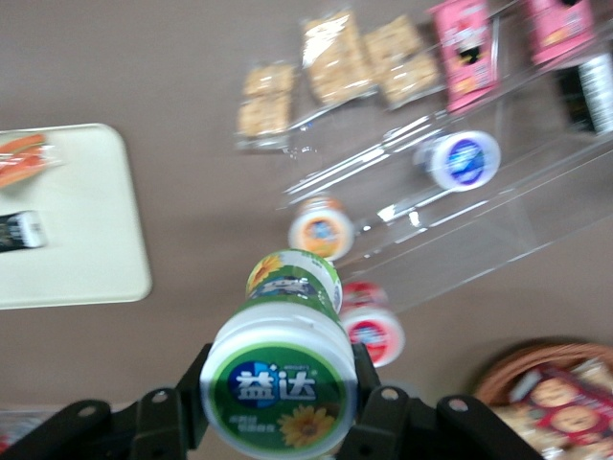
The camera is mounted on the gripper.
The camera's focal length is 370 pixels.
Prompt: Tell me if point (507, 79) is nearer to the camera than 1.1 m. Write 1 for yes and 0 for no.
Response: 1

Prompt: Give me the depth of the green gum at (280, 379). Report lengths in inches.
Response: About 5 in

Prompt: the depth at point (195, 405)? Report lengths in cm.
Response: About 12 cm

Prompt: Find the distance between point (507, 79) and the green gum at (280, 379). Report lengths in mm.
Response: About 512 mm

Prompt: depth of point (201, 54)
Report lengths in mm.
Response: About 484 mm

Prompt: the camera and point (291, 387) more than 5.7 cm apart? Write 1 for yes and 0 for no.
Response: 1

